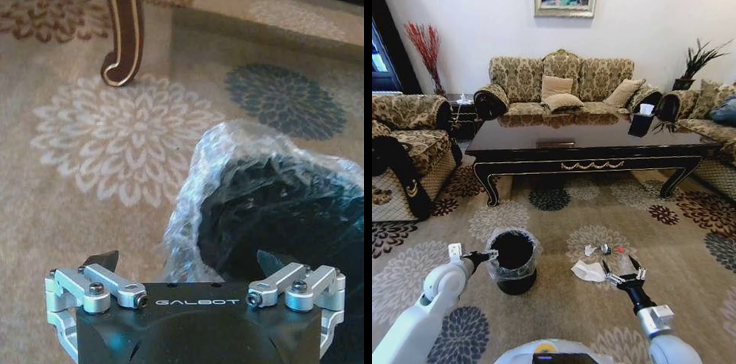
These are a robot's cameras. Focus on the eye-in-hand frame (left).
Input: Give the depth of pixel 189,16 relative to the camera. Report lengths in meters.
Output: about 1.163 meters
Input: Between pixel 288,17 and the carved table leg at pixel 123,44, which is at greater depth?
Output: pixel 288,17
Input: which is nearer, pixel 164,105 or pixel 92,206
Output: pixel 92,206
Input: Does pixel 253,87 lie beyond 0.5 meters of the camera?
Output: yes
